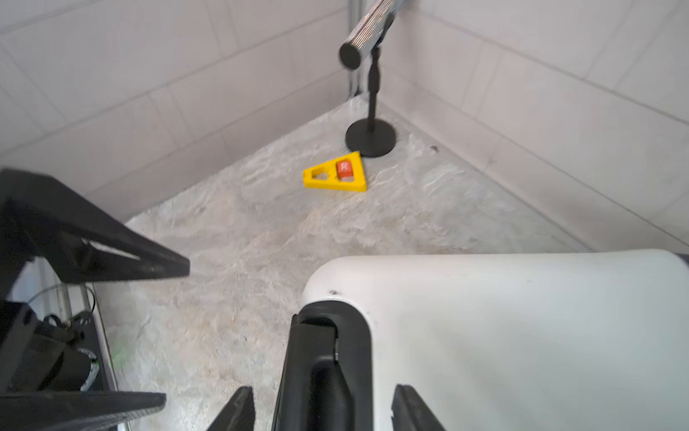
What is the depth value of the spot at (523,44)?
45.2 centimeters.
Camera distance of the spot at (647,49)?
36.0 centimeters.
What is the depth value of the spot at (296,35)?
64.6 centimeters.
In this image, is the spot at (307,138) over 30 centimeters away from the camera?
Yes.
